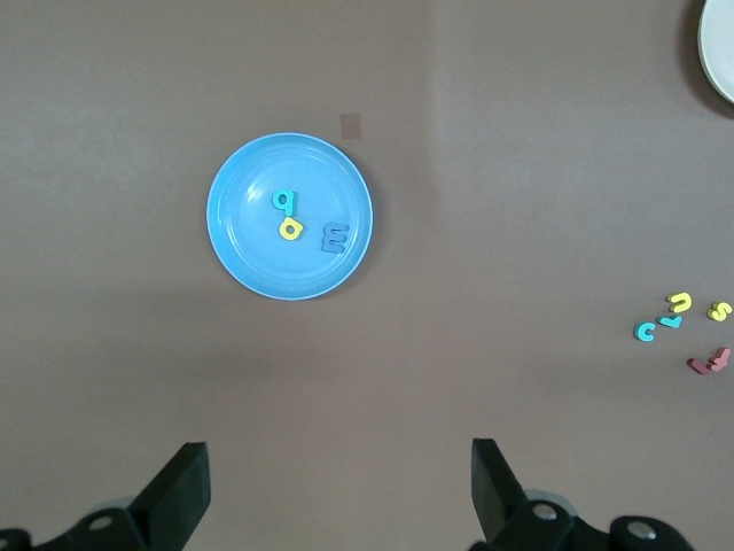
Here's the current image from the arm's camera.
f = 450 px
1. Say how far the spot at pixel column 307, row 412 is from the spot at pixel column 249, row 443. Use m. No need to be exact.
about 0.09 m
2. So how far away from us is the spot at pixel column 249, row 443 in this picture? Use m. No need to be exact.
about 0.60 m
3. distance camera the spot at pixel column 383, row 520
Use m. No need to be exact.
about 0.62 m
